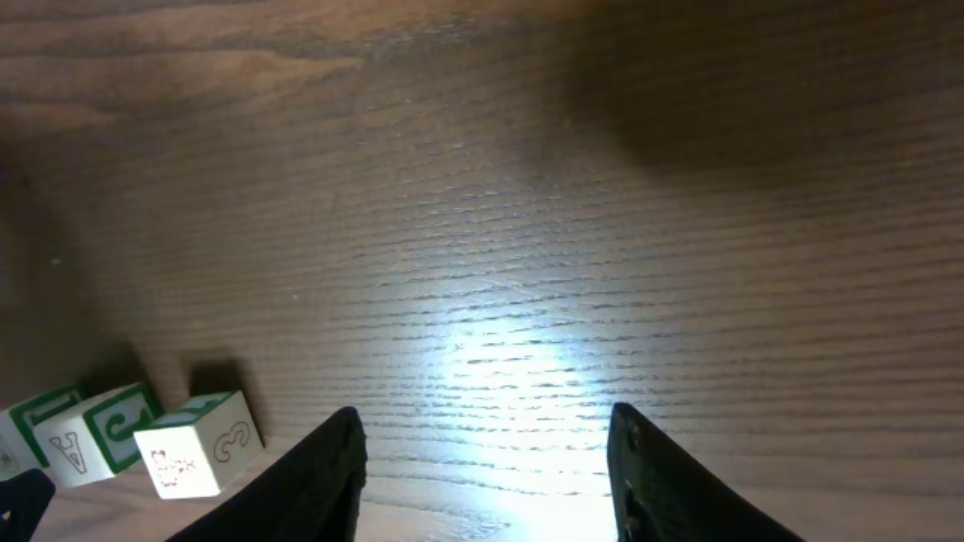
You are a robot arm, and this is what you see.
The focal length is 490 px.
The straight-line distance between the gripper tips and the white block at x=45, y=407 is twenty-two centimetres.
